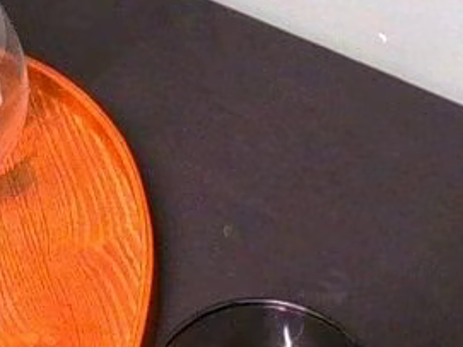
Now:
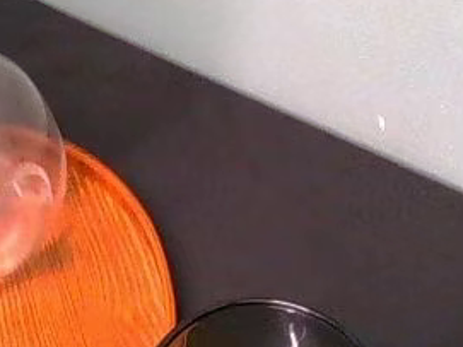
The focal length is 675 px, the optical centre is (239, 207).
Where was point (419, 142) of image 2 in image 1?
[422, 60]
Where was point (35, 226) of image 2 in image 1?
out of view
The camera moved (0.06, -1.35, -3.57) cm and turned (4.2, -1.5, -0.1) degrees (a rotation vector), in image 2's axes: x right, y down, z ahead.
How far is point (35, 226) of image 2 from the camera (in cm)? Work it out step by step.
In image 1: out of view, so can't triangulate
Depth ≈ 29.5 cm
